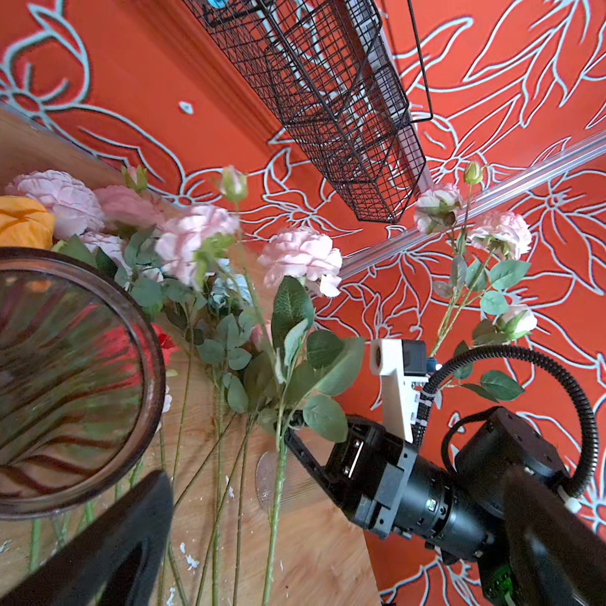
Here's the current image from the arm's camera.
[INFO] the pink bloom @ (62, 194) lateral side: left
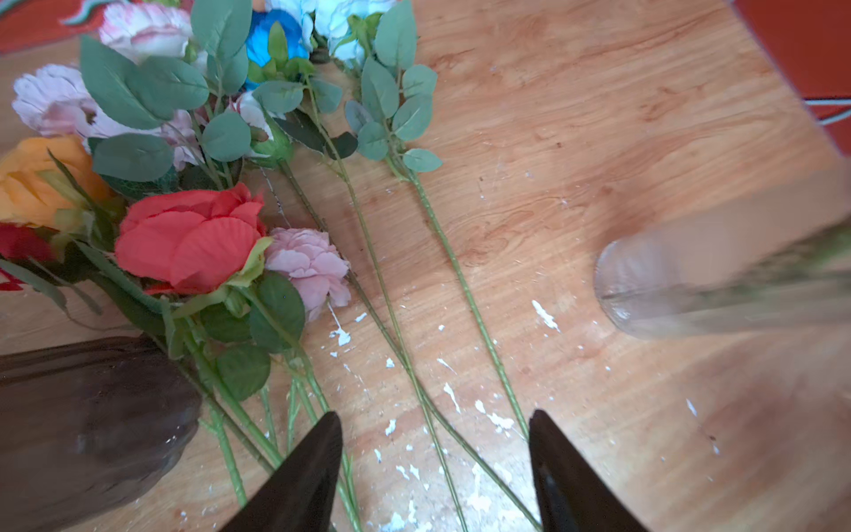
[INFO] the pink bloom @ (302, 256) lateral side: left
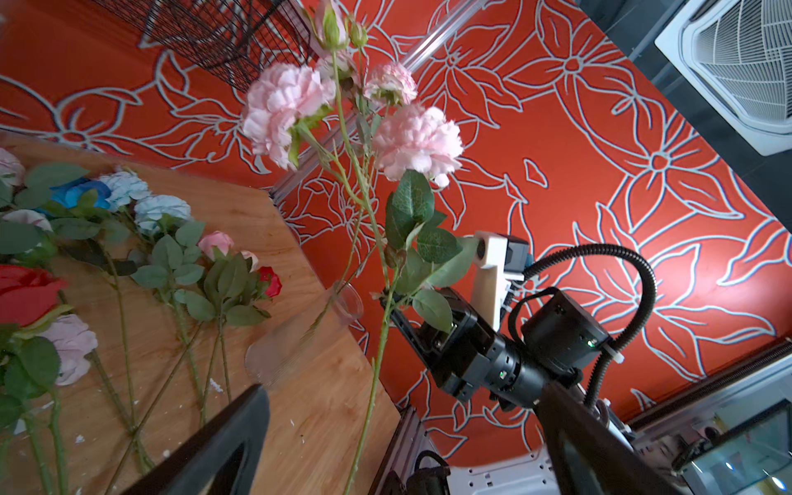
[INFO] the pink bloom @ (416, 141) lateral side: right
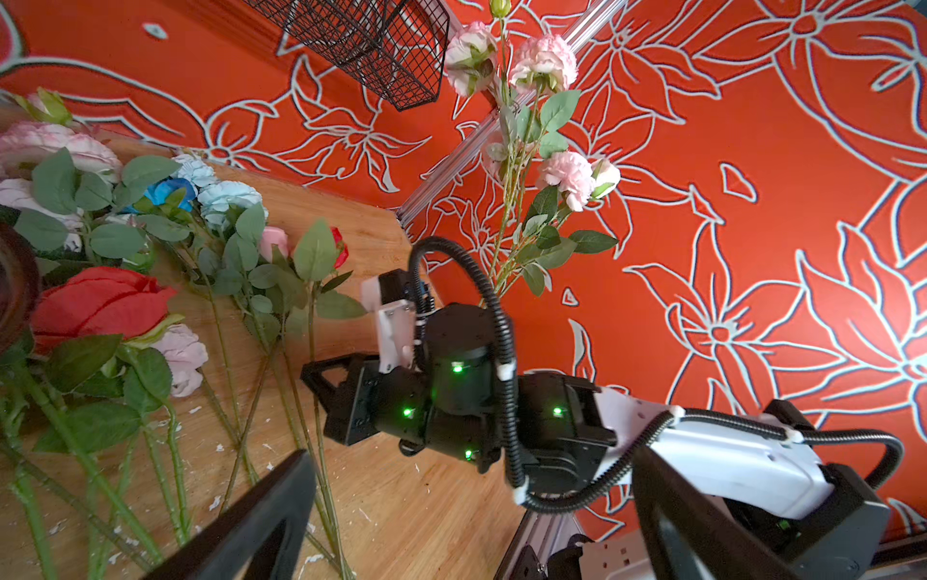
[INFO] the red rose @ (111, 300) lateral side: left
